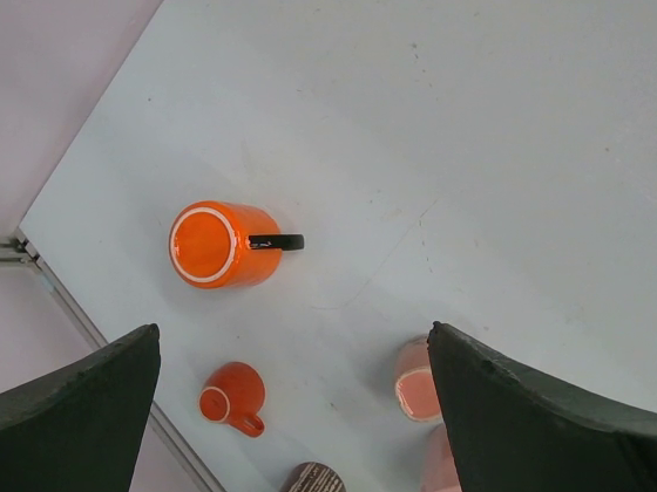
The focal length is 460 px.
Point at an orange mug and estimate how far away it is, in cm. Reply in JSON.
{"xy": [223, 245], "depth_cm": 41.8}
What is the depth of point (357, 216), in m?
0.456
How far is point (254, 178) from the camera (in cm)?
49.4
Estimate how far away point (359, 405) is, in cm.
46.5
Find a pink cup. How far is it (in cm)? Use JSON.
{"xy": [414, 387], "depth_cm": 35.6}
